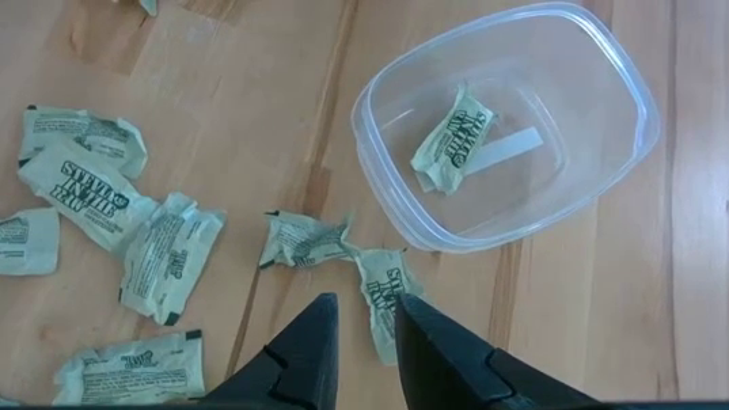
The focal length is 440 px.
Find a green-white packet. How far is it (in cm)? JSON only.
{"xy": [171, 245], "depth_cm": 19.4}
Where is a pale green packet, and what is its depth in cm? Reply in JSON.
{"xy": [447, 151], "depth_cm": 23.1}
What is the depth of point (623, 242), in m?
0.248
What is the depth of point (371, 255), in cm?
21.2
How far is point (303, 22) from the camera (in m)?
0.243
